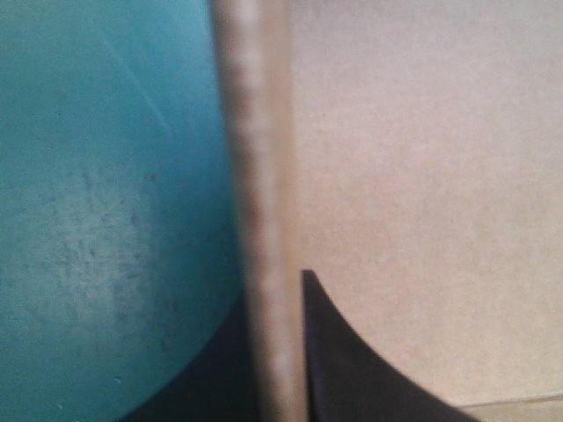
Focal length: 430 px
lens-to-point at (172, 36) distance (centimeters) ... 17.9
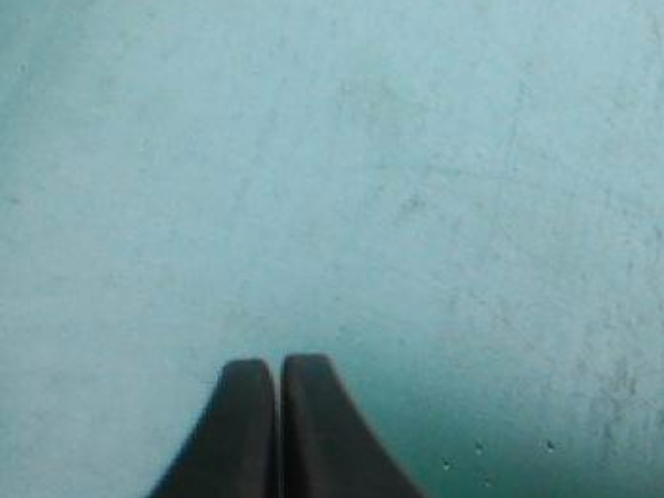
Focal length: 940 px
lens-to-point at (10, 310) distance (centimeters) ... 23.9
